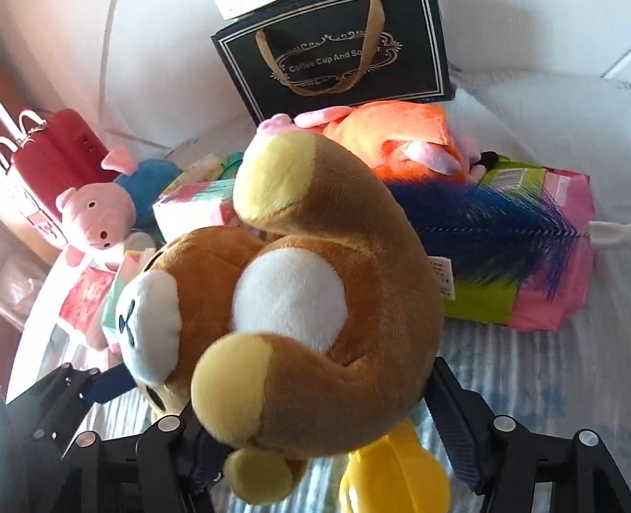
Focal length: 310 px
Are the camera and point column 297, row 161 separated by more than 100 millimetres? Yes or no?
No
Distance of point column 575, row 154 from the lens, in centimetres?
Estimated at 22.6 centimetres.
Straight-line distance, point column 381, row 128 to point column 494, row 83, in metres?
It's about 0.332 metres.
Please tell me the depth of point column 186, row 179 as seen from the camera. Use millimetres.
I'd say 291 millimetres.
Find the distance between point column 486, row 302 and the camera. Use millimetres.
The depth is 152 millimetres.
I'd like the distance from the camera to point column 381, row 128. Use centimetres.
Around 17.5 centimetres.
